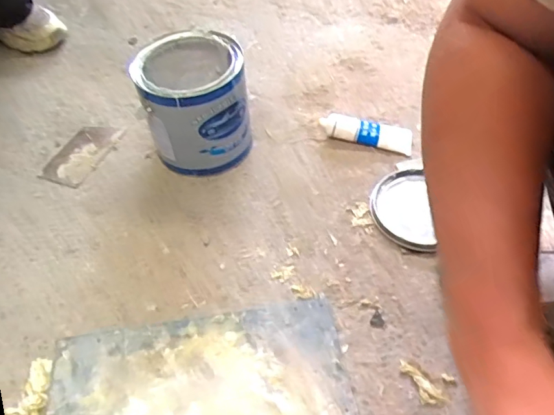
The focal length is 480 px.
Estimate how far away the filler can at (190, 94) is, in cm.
72.2
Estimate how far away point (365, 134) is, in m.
0.769
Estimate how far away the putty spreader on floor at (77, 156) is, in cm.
78.6
